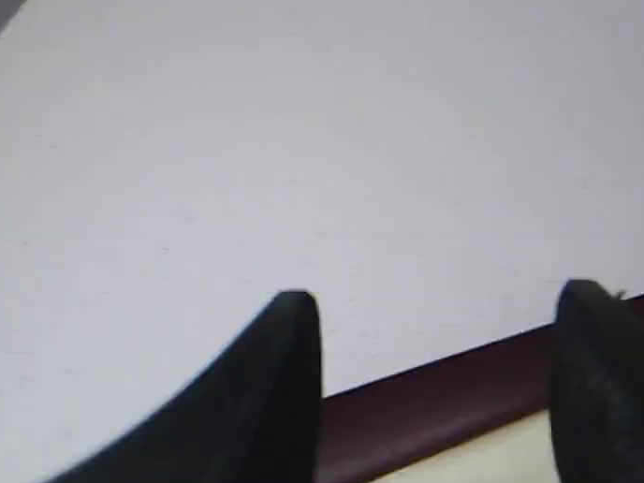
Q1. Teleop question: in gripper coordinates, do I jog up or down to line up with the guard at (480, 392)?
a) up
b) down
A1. b) down

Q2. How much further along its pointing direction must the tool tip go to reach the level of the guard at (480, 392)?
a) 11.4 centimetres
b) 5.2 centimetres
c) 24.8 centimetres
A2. a) 11.4 centimetres

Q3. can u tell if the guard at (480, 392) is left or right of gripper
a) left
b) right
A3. b) right

